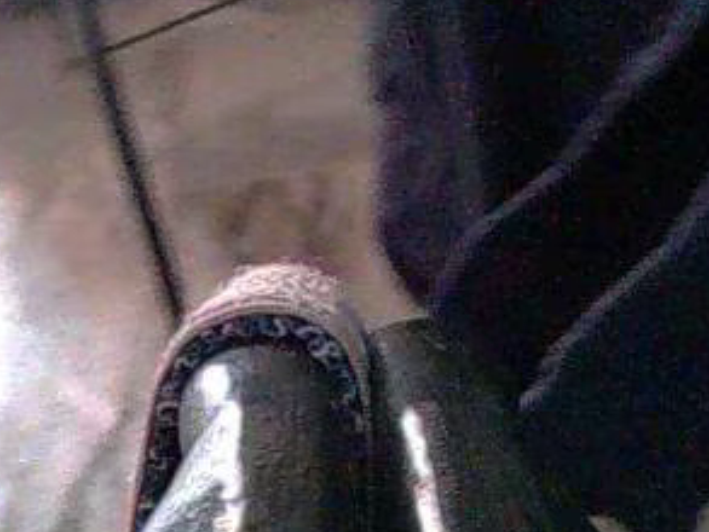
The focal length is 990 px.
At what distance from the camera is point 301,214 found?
990 millimetres

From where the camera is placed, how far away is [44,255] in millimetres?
951

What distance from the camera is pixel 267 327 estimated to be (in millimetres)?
81

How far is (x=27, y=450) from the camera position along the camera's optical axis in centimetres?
81.5

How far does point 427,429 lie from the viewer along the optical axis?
7.3 centimetres

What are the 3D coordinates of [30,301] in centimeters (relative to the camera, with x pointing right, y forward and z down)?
(-30.9, 91.6, 3.5)

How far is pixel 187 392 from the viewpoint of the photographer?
0.080 m

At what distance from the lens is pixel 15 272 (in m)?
0.938

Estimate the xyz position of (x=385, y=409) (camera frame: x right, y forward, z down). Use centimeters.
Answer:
(0.3, 7.8, 1.2)

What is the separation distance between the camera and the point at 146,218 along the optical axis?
0.680 meters

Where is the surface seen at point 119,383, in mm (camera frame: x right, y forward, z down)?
(-208, 857, 106)

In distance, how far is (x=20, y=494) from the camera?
79.0cm
